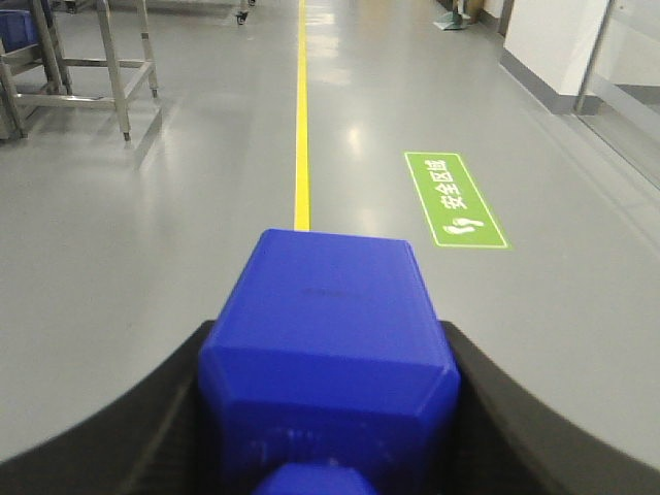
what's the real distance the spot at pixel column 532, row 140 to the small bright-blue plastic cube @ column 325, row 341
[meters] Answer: I get 2.83 m.
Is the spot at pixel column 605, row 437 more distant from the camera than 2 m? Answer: No
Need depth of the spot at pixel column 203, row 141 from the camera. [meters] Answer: The spot at pixel column 203, row 141 sits about 2.43 m away.
